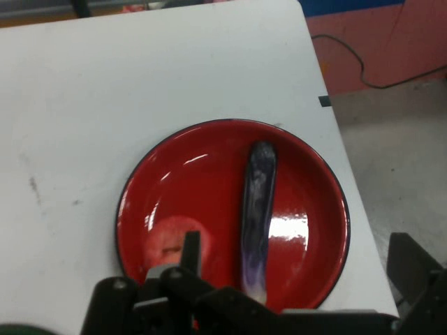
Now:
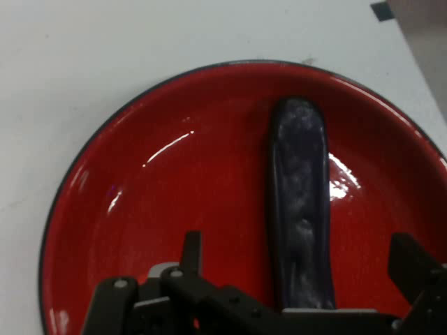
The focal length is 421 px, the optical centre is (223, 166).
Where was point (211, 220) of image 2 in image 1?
[210, 195]
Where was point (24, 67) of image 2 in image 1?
[115, 101]
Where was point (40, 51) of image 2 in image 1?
[125, 93]
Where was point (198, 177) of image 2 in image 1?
[206, 171]
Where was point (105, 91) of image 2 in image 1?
[159, 119]
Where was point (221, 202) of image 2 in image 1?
[218, 186]
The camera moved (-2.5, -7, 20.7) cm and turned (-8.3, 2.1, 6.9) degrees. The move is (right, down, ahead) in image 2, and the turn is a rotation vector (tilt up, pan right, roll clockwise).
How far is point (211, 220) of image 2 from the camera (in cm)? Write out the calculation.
Match in image 1: (210, 195)
Lens distortion: small
Corrected for the turn = (210, 195) rotated by (8.3, -2.1, -6.9) degrees = (194, 136)
Parallax in y = 136 - 220 = -84 px
Pixels from centre = 136 - 166 = -30 px
Depth = (focal length * move down - pixels from centre * move ahead) / parallax = (421 * (-7) - (-30) * 20.7) / (-84) = (-2947 - (-621)) / (-84) = -2326 / (-84) = 27.7 cm
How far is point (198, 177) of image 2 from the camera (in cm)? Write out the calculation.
Match in image 1: (206, 171)
Lens distortion: small
Corrected for the turn = (206, 171) rotated by (8.3, -2.1, -6.9) degrees = (187, 113)
Parallax in y = 113 - 177 = -64 px
Pixels from centre = 113 - 166 = -53 px
Depth = (focal length * move down - pixels from centre * move ahead) / parallax = (421 * (-7) - (-53) * 20.7) / (-64) = (-2947 - (-1097.1)) / (-64) = -1849.9 / (-64) = 28.9 cm
